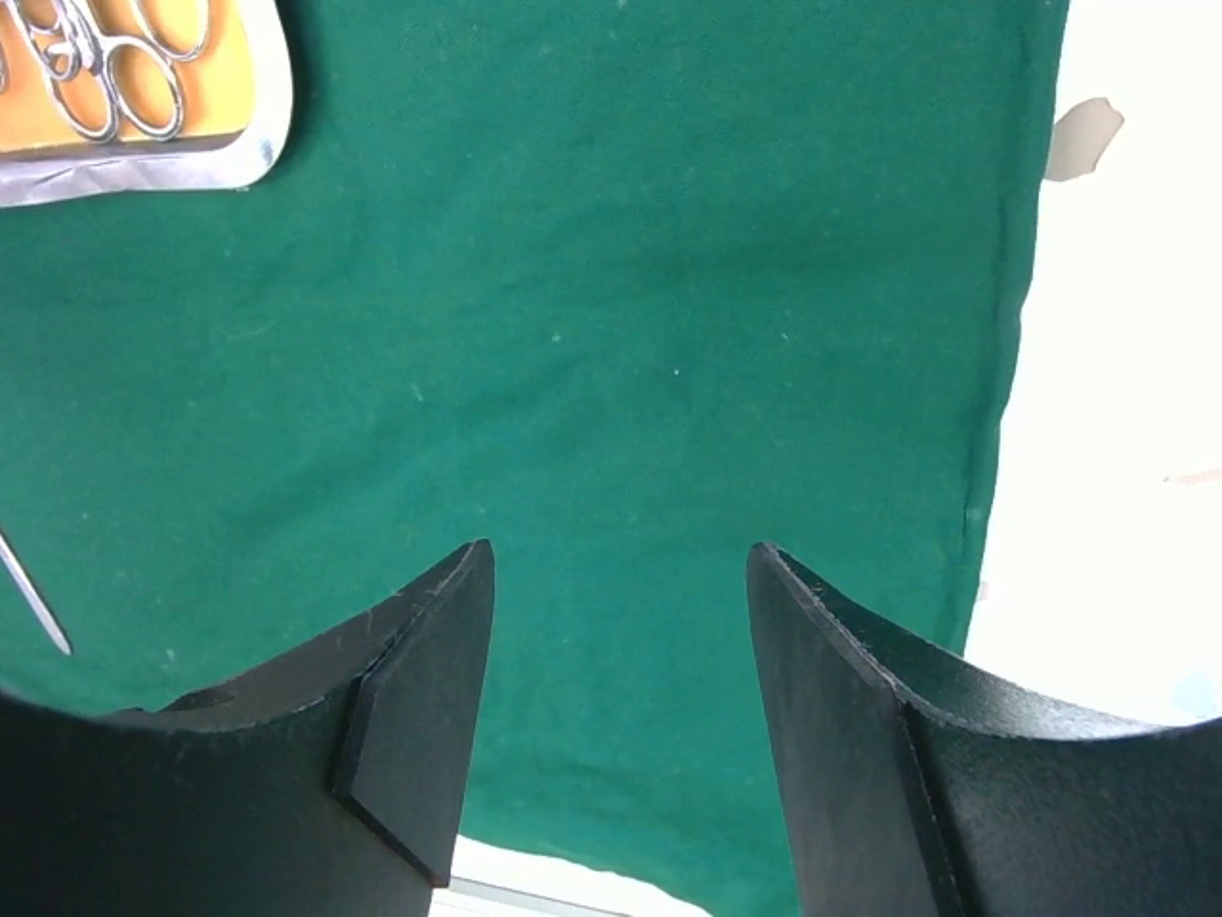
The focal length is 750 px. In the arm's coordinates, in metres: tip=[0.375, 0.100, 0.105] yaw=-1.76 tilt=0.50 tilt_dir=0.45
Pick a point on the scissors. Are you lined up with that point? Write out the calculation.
Scissors: pixel (83, 46)
Where the gripper would land: (718, 395)
Gap right in the image: about -0.197 m
Gap up in the image: about 0.096 m
Image right, in the arm's axes = (cos(yaw), sin(yaw)) = (cos(-1.76), sin(-1.76)) = (-0.188, -0.982)
Image up, in the arm's axes = (-sin(yaw), cos(yaw)) = (0.982, -0.188)
Move = gap right * image right + gap up * image up = -0.197 * (-0.188, -0.982) + 0.096 * (0.982, -0.188) = (0.131, 0.175) m
Target = tip + move = (0.375, 0.100) + (0.131, 0.175) = (0.506, 0.275) m
Distance to move = sqrt(0.131^2 + 0.175^2) = 0.219 m
Lined up (within 0.02 m)? 0.219 >= 0.02, so no
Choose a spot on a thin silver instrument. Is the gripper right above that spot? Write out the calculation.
Thin silver instrument: pixel (20, 574)
Where the gripper would land: (718, 395)
Gap right in the image: about -0.378 m
Gap up in the image: about -0.150 m
Image right, in the arm's axes = (cos(yaw), sin(yaw)) = (cos(-1.76), sin(-1.76)) = (-0.188, -0.982)
Image up, in the arm's axes = (-sin(yaw), cos(yaw)) = (0.982, -0.188)
Move = gap right * image right + gap up * image up = -0.378 * (-0.188, -0.982) + (-0.150) * (0.982, -0.188) = (-0.076, 0.399) m
Target = tip + move = (0.375, 0.100) + (-0.076, 0.399) = (0.299, 0.499) m
Distance to move = sqrt((-0.076)^2 + 0.399^2) = 0.406 m
Lined up (within 0.02 m)? 0.406 >= 0.02, so no
